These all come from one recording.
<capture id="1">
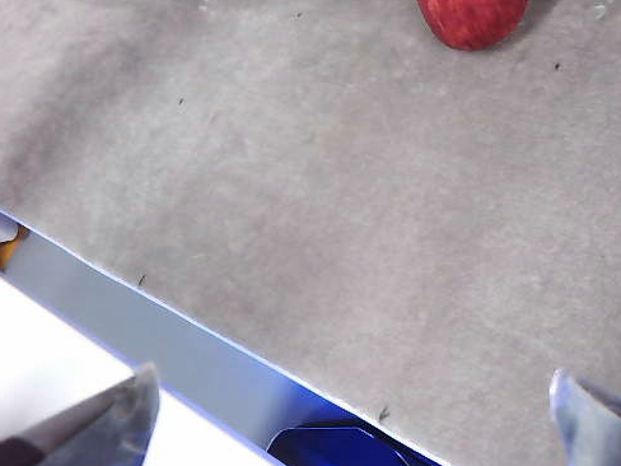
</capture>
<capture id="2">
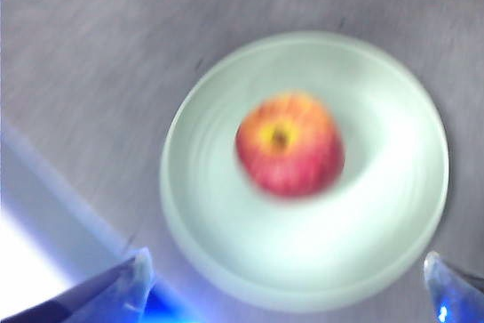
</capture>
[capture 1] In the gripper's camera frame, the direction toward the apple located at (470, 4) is up.
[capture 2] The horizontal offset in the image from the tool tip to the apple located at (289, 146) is 0.1 centimeters left.
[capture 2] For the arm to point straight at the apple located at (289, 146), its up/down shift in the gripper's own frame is 0.8 centimeters up.
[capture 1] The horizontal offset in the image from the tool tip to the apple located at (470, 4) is 6.8 centimeters right.
